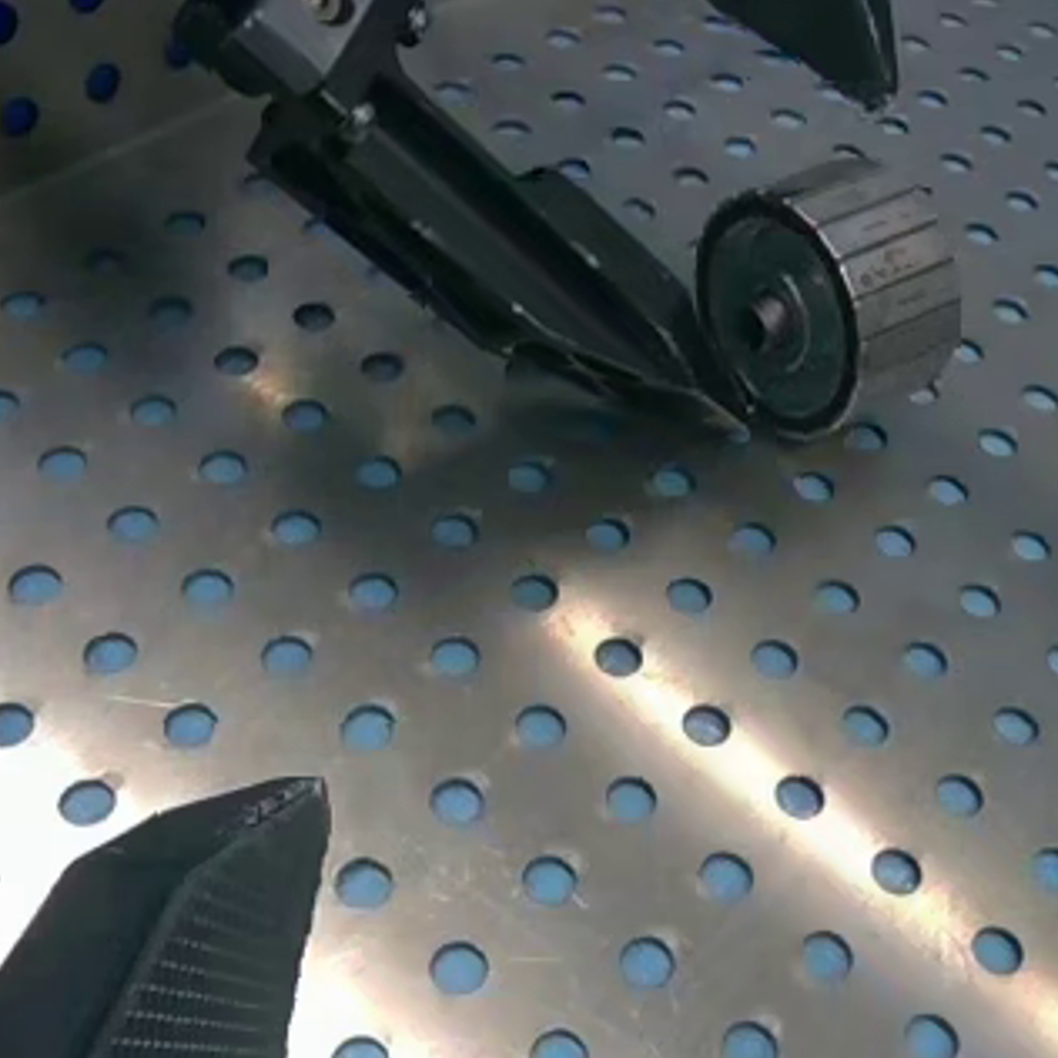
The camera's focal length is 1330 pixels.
required jaw opening for the metal roller at (x=828, y=276): 42 mm
